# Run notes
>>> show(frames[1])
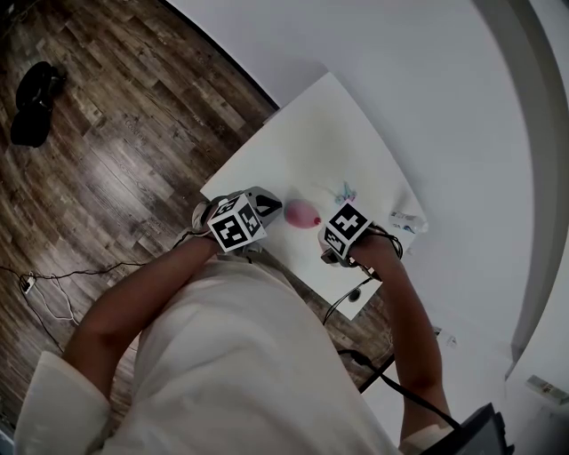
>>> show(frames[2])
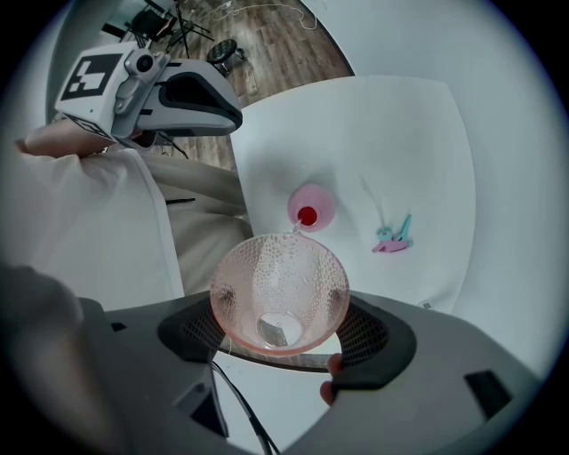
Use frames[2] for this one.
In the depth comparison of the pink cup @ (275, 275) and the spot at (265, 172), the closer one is the pink cup @ (275, 275).
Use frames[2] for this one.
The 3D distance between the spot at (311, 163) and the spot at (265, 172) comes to 10.3 centimetres.
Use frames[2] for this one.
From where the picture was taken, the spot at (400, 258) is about 24.7 centimetres away.
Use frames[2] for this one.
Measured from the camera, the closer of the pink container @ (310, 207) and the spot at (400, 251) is the pink container @ (310, 207).
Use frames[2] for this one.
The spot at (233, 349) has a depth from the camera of 113.3 centimetres.
